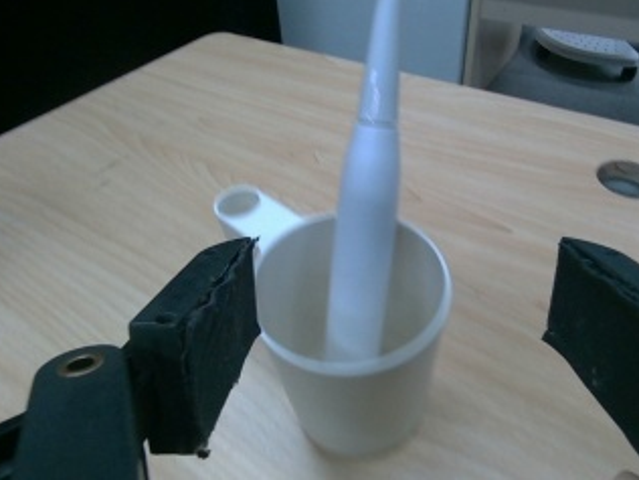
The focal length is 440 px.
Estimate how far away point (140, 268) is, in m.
0.306
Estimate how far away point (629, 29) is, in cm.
116.7
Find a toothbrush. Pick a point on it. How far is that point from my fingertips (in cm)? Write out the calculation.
Where the fingertips would meet: at (400, 262), depth ~ 11.2 cm
Toothbrush: at (367, 205), depth ~ 16.6 cm
Forward = object depth - fingertip depth = 16.6 - 11.2 = 5.4 cm
Right of the fingertips ~ -0.8 cm
Down from the fingertips ~ -1.8 cm
Total distance = sqrt(forward**2 + right**2 + down**2) = sqrt(5.4**2 + (-0.8)**2 + (-1.8)**2) = 5.7 cm
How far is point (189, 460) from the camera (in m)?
0.215
